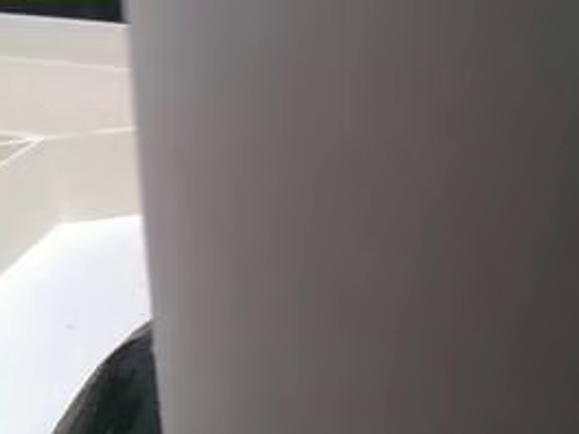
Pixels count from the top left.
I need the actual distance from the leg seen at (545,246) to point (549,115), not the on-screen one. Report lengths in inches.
0.3

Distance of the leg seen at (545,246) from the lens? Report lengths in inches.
1.8

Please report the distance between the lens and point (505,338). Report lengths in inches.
1.9

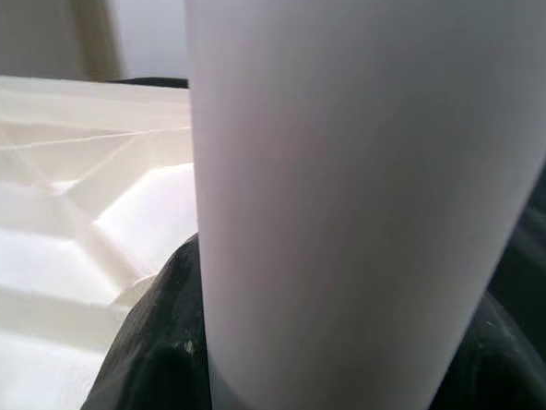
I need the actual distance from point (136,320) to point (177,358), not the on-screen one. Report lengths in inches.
0.4

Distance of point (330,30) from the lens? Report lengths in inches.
1.7

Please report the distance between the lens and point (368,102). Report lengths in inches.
1.8

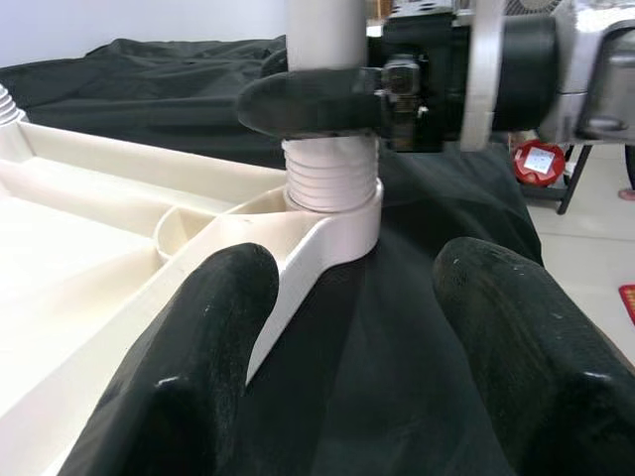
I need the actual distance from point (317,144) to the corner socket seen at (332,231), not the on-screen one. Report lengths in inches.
2.0

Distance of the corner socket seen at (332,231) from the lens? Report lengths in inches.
8.9

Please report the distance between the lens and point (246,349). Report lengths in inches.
3.1

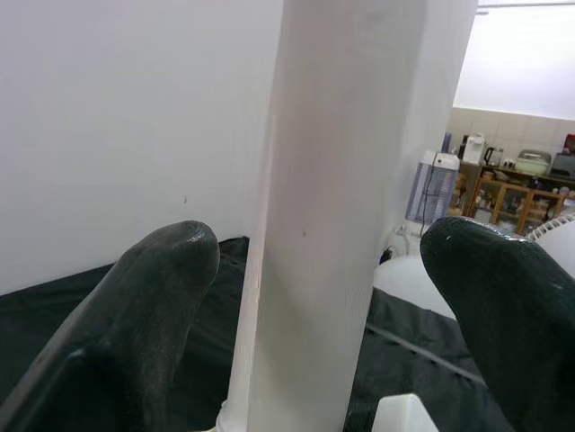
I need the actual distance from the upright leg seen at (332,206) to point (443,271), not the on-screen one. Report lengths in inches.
1.3

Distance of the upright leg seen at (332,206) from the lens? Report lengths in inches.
3.9

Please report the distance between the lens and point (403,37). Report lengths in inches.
3.6

